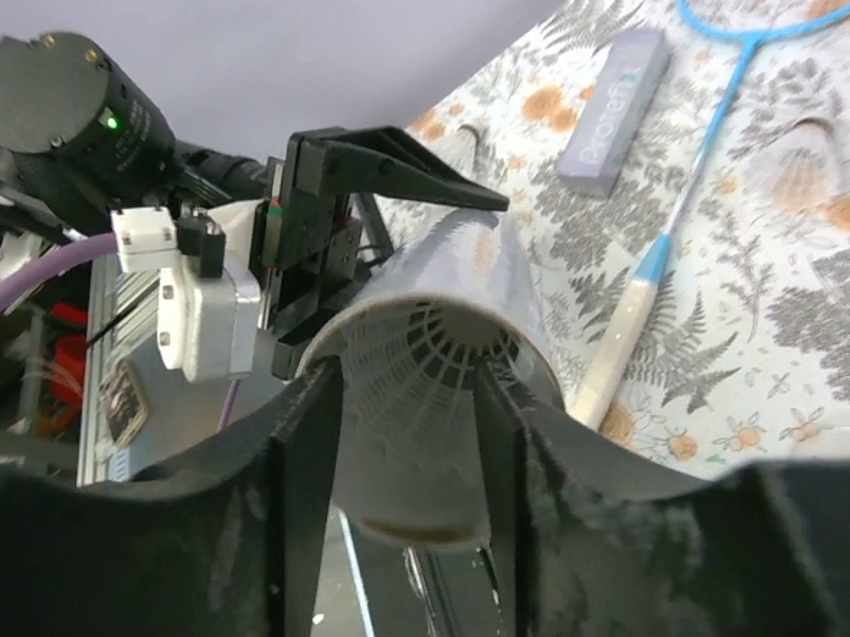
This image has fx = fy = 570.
Straight-line distance, gripper fingertips to the fern-print cloth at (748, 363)? Roughly is fine.

36 cm.

Quick one: lateral offset from the jaws to the white shuttlecock at (794, 175)? Roughly is fine.

Right 30 cm.

Does the end effector need a leftward or rightward shift to align with the racket handle?

Right.

